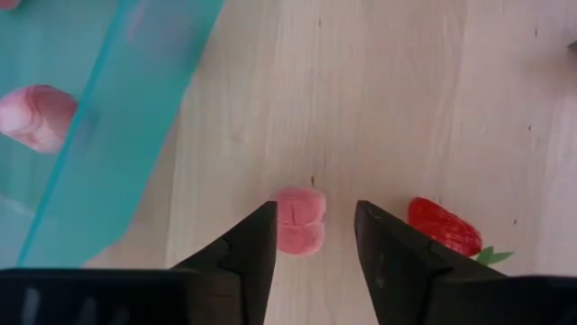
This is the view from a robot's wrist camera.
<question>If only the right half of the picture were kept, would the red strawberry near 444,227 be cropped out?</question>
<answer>no</answer>
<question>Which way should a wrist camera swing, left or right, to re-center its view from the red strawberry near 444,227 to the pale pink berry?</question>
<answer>left</answer>
